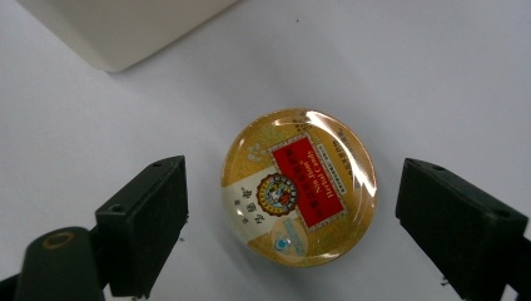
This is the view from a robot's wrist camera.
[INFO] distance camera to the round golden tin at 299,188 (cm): 12.2
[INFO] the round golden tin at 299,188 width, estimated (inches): 2.7
